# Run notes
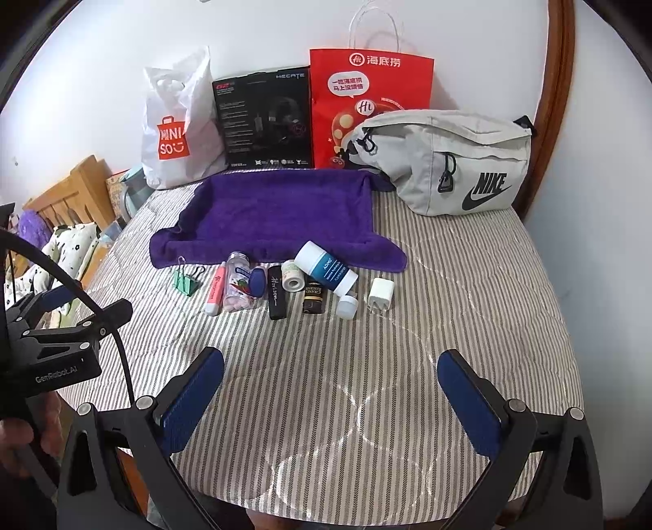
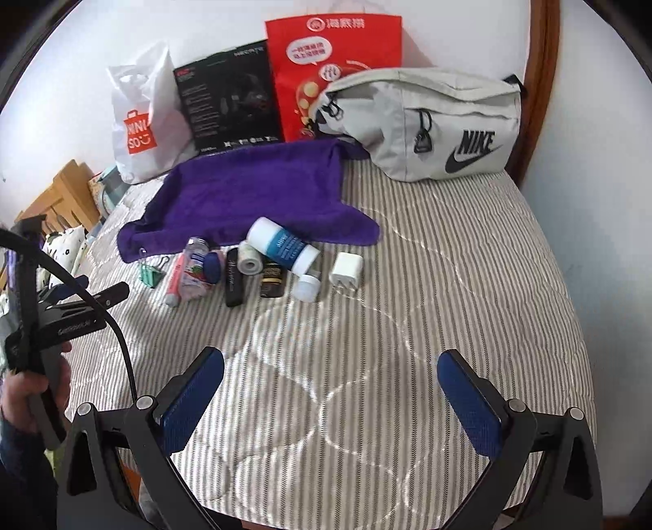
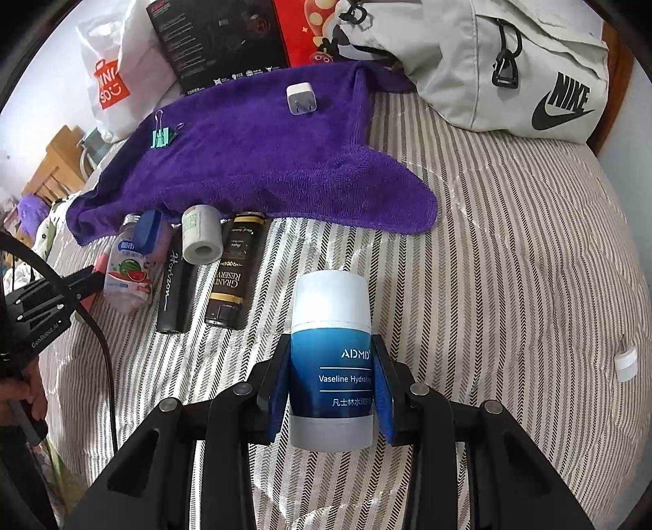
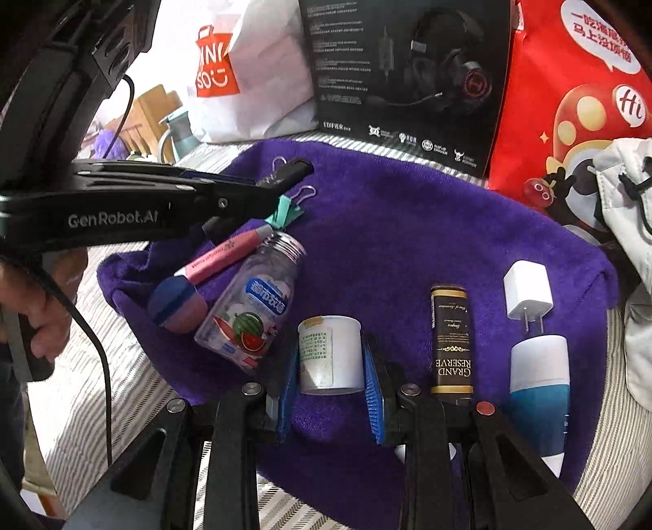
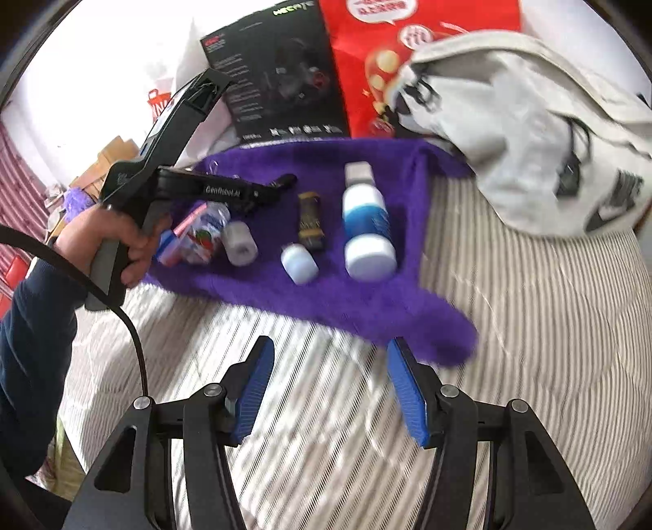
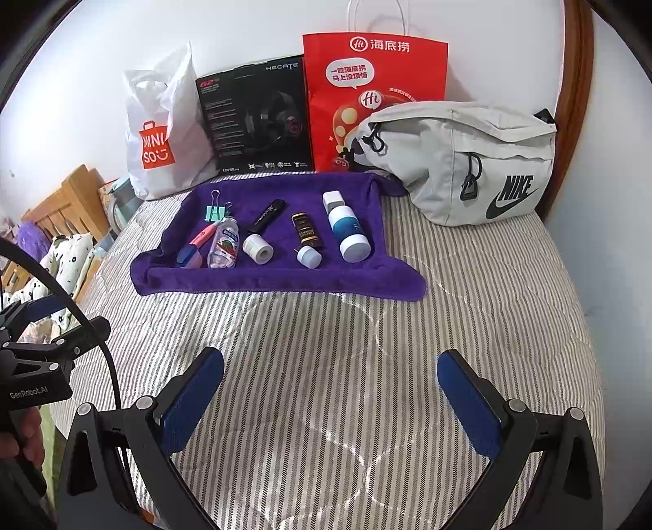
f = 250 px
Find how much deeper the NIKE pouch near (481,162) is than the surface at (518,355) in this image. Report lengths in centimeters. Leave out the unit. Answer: 4.1
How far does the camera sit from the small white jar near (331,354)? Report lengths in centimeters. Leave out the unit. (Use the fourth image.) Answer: 9.8
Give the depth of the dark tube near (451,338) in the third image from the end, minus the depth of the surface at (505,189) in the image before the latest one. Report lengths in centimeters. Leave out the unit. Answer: -5.0
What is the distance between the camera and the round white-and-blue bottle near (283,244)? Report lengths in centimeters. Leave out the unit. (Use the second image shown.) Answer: 25.7
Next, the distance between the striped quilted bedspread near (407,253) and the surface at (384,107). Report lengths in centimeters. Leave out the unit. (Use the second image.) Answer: 20.4
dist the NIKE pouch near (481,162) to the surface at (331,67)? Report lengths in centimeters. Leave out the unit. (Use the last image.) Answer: 26.3
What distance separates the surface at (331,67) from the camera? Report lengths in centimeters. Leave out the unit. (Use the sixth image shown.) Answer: 28.5
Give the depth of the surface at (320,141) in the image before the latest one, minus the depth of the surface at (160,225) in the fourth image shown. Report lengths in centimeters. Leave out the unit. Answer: 20.4
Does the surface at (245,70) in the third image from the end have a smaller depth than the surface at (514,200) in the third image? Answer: No
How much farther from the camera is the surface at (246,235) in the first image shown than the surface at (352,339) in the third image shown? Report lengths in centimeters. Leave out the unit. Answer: 29.8
